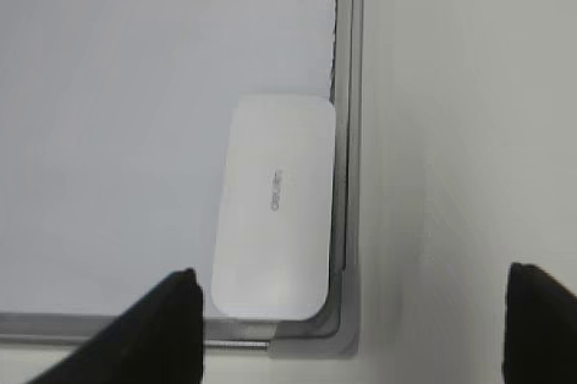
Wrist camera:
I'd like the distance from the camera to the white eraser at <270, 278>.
0.314m
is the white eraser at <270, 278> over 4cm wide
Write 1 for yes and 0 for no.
1
